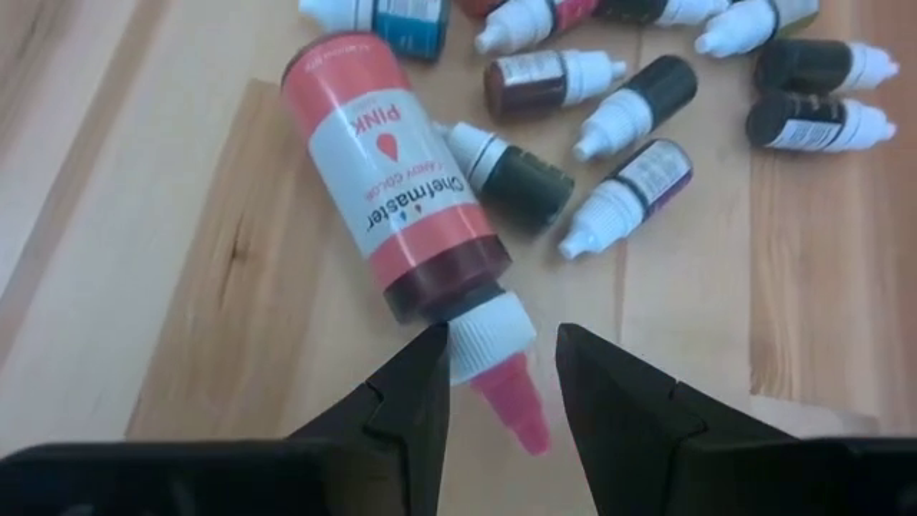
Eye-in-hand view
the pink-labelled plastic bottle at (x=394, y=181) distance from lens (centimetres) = 11.3
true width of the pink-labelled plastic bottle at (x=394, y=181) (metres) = 0.032
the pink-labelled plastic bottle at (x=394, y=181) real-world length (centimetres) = 12.0
